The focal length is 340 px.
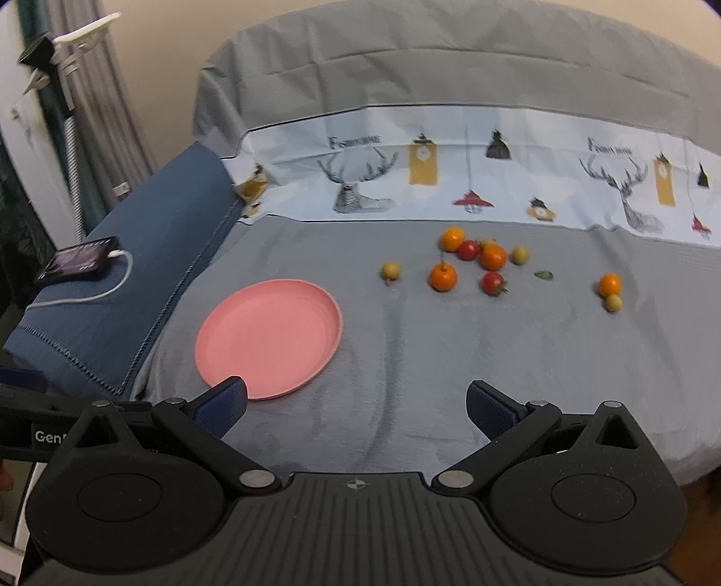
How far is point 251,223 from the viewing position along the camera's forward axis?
674mm

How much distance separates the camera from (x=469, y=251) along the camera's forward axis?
499mm

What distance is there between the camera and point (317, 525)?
0.045 m

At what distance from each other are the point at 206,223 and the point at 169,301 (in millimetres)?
183

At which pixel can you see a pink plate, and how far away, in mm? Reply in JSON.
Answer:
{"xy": [271, 338], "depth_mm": 439}

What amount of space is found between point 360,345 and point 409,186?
1.323ft

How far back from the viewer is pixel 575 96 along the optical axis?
535 mm

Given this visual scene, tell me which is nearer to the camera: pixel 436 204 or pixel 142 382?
pixel 142 382

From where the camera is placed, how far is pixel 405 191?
666mm

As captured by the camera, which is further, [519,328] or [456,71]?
[456,71]

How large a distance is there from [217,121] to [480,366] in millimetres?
753

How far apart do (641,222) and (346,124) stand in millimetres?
680

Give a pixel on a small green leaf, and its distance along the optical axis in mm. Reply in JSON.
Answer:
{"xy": [544, 274], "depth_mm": 460}

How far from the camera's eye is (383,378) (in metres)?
0.381

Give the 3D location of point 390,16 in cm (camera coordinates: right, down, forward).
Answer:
(7.1, -60.4, 51.8)

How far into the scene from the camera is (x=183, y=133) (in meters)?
0.899

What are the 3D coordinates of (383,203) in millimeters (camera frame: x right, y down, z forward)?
(52, -199, 654)

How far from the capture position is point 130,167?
0.862 m

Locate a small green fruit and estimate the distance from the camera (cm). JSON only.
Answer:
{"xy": [614, 303], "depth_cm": 37.9}
